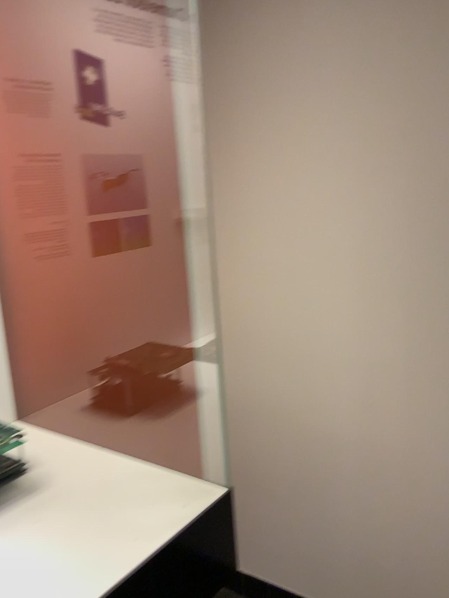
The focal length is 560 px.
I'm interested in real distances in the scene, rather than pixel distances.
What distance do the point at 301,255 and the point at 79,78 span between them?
0.73 m

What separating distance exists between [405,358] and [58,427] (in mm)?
867

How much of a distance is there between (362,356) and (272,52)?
84 centimetres

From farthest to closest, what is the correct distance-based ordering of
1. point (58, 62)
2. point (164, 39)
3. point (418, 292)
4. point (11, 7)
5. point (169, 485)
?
point (164, 39) → point (418, 292) → point (58, 62) → point (11, 7) → point (169, 485)

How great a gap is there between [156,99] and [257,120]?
12.1 inches

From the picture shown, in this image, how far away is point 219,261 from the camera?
5.49 ft

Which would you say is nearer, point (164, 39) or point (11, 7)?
point (11, 7)

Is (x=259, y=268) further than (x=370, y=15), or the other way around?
(x=259, y=268)

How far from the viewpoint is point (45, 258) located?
1.32m

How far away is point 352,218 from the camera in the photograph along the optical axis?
144cm

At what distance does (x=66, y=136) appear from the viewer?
132 cm

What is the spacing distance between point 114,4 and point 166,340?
0.93 meters

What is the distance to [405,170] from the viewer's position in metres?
1.34

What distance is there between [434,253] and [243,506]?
105cm

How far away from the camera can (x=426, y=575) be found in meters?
1.54

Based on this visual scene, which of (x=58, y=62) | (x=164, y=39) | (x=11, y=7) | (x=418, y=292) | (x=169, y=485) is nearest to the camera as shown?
(x=169, y=485)

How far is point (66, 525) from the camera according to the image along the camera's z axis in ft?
2.74

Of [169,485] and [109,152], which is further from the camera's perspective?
[109,152]

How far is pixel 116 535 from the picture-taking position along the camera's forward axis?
2.64 ft

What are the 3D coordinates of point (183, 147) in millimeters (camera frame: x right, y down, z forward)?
(-93, -338, 1238)

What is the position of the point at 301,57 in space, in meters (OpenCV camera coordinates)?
(0.20, -0.62, 1.42)

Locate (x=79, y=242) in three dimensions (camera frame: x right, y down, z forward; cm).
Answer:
(-36, -14, 140)

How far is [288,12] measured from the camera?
142 cm
